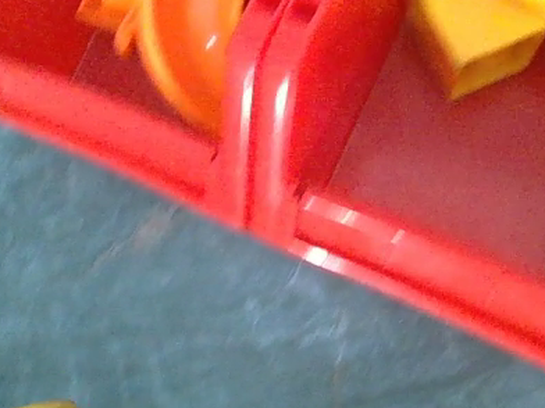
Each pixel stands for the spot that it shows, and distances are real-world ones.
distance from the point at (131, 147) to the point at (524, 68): 14.2 cm
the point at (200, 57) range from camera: 18.4 cm
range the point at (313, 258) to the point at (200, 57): 7.6 cm
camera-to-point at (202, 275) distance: 21.3 cm
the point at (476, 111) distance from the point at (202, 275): 12.0 cm
